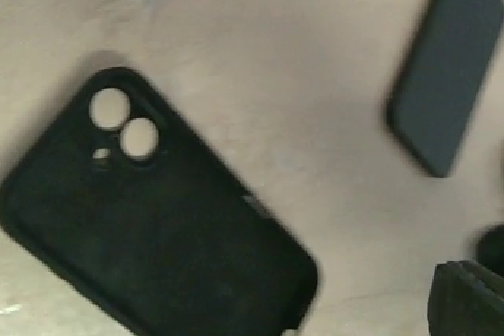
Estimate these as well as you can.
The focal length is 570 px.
estimated depth of the black rubbery phone case seen at column 161, row 238: 9.1 inches
lateral gap to the black rubbery phone case seen at column 161, row 238: 0.6 inches to the left
